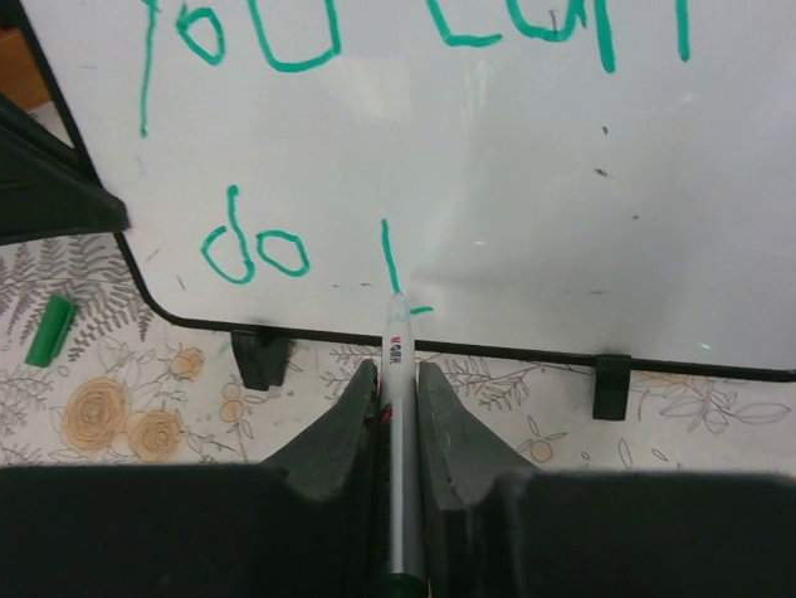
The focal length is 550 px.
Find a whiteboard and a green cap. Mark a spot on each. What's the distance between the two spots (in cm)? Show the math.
Whiteboard: pixel (634, 173), depth ≈ 17.4 cm
Green cap: pixel (60, 309), depth ≈ 30.7 cm
Gap across the image ≈ 27.3 cm
Depth gap = 30.7 - 17.4 = 13.3 cm
Total distance = sqrt(gap across the image^2 + depth gap^2) = sqrt(27.3^2 + 13.3^2) = 30.4 cm
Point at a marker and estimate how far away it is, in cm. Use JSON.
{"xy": [409, 572], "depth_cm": 8.2}
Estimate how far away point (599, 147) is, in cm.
17.2
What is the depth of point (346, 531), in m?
0.062
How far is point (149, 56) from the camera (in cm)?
19.3
